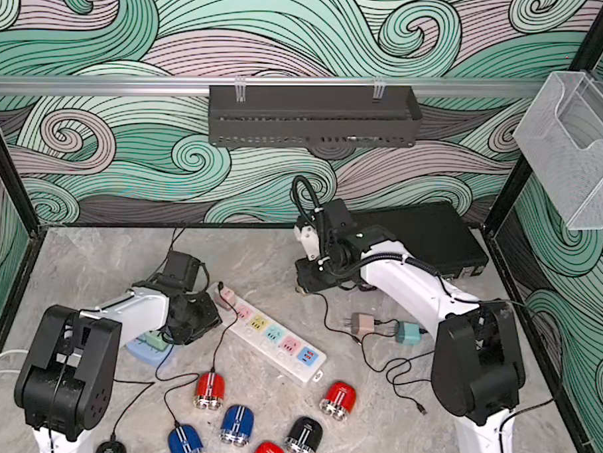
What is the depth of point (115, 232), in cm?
122.7
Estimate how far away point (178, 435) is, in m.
0.860
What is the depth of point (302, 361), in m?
0.956
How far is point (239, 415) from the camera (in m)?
0.882
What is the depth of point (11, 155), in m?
1.118
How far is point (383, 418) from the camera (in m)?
0.914
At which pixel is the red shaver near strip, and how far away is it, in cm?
(210, 387), 91.9 cm
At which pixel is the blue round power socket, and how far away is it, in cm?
(144, 353), 97.2 cm
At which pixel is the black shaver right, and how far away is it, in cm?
(304, 434), 86.0 cm
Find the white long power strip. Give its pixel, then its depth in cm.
(265, 339), 99.0 cm
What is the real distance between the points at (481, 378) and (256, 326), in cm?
51.1
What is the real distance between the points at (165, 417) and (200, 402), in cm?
7.1
